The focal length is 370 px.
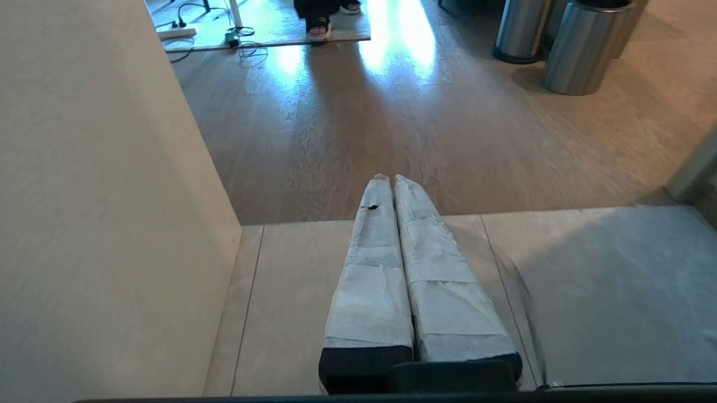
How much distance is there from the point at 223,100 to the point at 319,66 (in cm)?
46.5

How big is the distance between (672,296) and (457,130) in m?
0.77

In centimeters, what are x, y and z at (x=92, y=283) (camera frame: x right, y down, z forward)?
(-33.2, 10.3, 45.1)

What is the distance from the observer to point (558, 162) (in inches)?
45.94

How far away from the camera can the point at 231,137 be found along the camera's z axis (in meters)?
1.34

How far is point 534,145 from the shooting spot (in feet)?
4.04

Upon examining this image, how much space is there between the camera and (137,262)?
541 millimetres

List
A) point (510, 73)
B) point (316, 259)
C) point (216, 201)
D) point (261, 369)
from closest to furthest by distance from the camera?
1. point (261, 369)
2. point (216, 201)
3. point (316, 259)
4. point (510, 73)

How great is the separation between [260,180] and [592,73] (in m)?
1.28

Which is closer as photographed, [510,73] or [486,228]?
[486,228]

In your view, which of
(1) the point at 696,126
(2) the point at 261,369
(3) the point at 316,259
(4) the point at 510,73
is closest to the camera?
(2) the point at 261,369

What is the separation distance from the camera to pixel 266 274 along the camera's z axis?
91.7 cm

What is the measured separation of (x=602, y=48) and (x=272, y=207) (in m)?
1.29

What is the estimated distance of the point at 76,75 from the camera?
0.45 meters

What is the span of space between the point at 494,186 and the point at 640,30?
1475mm

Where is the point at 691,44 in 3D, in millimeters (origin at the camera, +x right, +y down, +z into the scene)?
(1540, -728, 1694)

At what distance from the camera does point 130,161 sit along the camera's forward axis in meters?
0.54

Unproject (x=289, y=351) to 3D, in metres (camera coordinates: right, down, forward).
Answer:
(-0.149, 0.322, 0.779)

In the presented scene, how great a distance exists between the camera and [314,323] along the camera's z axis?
32.26 inches

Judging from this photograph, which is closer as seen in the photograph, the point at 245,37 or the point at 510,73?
the point at 510,73

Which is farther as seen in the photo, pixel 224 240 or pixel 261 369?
pixel 224 240

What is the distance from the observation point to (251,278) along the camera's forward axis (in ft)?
2.99

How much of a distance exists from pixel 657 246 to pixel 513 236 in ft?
1.17
